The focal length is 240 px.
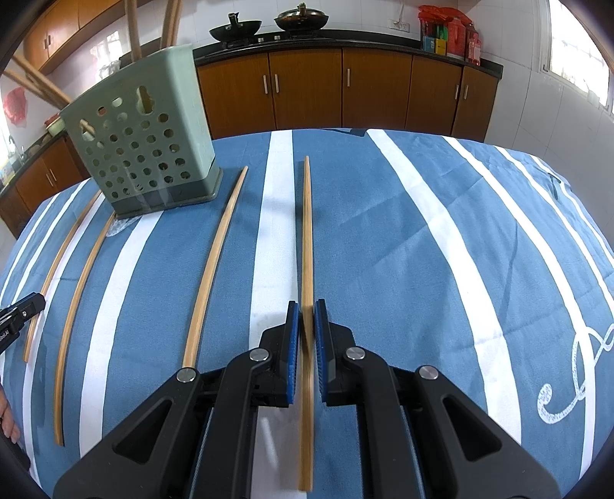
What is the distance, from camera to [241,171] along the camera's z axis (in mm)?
226

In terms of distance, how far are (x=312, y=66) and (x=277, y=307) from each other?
4.145 feet

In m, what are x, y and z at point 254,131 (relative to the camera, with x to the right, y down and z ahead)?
(-0.299, -0.665, 1.200)

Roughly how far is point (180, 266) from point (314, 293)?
0.098 meters

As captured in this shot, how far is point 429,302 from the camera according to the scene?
0.423 feet

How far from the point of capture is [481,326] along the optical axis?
0.371 ft

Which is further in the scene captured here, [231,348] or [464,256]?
[464,256]

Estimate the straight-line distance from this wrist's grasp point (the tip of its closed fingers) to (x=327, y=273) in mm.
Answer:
30

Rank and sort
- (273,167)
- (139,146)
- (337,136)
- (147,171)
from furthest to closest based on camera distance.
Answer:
(337,136), (273,167), (147,171), (139,146)

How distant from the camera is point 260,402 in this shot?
0.064 meters

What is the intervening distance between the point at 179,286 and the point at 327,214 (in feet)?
0.397

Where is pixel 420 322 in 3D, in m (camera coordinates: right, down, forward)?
(0.065, 0.042, 0.121)

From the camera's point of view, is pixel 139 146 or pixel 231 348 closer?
pixel 231 348

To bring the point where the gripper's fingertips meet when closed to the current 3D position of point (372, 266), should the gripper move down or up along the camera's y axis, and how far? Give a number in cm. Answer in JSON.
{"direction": "up", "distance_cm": 2.6}

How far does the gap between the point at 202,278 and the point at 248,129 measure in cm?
128.0

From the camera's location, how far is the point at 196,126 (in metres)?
0.160

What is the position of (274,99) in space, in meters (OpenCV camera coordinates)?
(-0.173, -0.794, 1.071)

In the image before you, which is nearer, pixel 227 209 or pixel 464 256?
pixel 464 256

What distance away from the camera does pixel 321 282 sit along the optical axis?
14.3 cm

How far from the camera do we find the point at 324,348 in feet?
0.268

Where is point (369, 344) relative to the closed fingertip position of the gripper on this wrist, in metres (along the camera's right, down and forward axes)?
(0.032, 0.014, -0.013)

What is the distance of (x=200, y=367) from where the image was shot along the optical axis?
0.360 ft

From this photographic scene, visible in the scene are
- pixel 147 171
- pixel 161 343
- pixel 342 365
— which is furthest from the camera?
pixel 147 171

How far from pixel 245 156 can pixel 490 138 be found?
6.170ft

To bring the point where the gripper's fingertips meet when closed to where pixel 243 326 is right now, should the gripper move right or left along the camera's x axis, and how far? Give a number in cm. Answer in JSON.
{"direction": "left", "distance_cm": 3.7}

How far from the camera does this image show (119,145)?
0.140 meters

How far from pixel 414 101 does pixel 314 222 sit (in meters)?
1.423
